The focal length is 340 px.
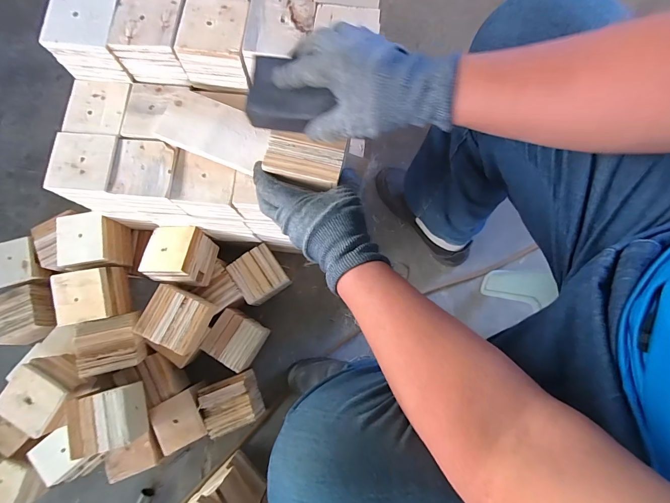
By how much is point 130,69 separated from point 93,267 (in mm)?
351

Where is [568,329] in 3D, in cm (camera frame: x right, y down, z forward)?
(22.8, 7.7, 33.6)

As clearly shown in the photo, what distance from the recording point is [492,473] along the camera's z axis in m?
0.22

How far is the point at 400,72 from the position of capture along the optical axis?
0.31 meters

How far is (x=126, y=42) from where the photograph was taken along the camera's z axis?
18.59 inches

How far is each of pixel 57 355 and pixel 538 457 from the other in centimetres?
81.0

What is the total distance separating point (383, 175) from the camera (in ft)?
2.62

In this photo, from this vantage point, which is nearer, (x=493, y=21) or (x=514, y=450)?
(x=514, y=450)

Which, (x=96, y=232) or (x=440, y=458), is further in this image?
(x=96, y=232)

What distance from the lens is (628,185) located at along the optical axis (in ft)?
1.13

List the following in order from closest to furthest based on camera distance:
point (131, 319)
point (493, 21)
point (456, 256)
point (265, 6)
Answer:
point (493, 21), point (265, 6), point (131, 319), point (456, 256)

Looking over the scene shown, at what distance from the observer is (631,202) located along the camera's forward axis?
347mm

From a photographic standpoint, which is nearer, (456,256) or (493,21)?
(493,21)

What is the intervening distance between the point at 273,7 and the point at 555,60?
1.238 feet

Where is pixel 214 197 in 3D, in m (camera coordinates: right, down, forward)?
(-0.178, -0.080, 0.506)

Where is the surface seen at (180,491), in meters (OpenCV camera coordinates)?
(-0.321, 0.498, 0.715)

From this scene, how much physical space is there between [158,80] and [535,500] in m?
0.65

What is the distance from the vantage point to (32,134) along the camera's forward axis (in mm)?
856

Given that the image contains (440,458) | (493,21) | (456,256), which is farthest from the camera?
(456,256)

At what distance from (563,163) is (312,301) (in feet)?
1.78

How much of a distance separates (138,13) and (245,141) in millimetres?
225

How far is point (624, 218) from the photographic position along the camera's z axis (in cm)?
35.3

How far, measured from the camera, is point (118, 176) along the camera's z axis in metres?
0.52
